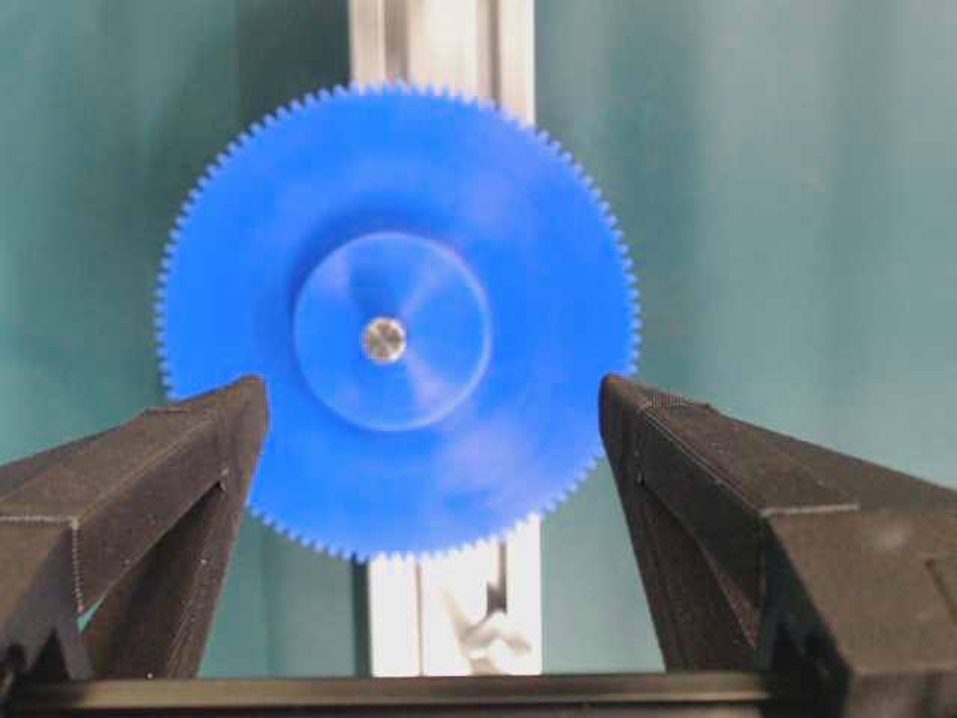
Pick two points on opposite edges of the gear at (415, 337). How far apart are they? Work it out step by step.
Physical size: about 14.6 cm
Edge pixels: (262, 126), (541, 511)
Size in pixels = sqrt((541 - 262)^2 + (511 - 126)^2) = 475 px
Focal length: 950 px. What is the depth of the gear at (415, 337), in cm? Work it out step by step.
Distance from the camera = focal length * physical size / size in pixels = 950 * 14.6 / 475 = 29.2 cm
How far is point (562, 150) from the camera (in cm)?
33.2
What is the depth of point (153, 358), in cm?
34.8
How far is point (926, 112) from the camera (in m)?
0.32
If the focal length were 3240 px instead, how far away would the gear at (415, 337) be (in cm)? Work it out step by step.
Distance from the camera = focal length * physical size / size in pixels = 3240 * 14.6 / 475 = 99.6 cm
